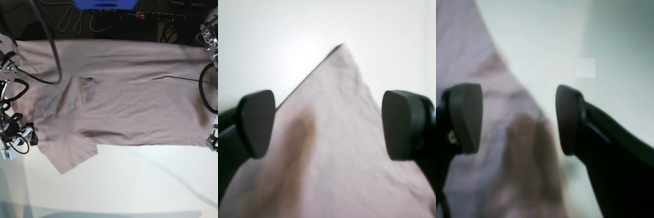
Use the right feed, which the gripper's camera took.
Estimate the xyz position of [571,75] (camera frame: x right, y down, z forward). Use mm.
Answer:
(24, -31, 159)

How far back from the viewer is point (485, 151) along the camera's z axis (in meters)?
0.141

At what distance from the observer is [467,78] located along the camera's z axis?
15.2cm

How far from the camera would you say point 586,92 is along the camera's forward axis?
15.6 centimetres

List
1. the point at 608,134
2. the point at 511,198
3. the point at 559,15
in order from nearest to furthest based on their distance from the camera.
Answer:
the point at 608,134 → the point at 511,198 → the point at 559,15

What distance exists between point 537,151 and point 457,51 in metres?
0.126

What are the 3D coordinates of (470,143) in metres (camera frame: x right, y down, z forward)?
(-0.040, 0.019, 0.084)

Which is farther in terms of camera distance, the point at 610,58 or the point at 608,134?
the point at 610,58

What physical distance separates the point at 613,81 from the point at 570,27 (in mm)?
67

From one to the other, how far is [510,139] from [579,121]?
0.079m

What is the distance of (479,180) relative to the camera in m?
0.136

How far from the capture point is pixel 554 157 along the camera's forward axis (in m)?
0.144

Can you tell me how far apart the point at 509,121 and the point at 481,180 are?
2.21 inches

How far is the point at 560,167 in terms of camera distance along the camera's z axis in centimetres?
14.2

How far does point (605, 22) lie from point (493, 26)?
0.110m

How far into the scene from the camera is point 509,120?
0.147 meters

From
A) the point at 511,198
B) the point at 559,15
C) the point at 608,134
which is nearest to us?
the point at 608,134

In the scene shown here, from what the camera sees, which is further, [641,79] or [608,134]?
[641,79]

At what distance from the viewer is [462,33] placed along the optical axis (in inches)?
6.31

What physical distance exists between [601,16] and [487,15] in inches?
4.50

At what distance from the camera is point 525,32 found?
164mm

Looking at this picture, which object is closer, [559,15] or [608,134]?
[608,134]

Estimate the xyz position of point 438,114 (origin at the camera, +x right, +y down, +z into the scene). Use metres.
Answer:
(-0.051, 0.003, 0.073)
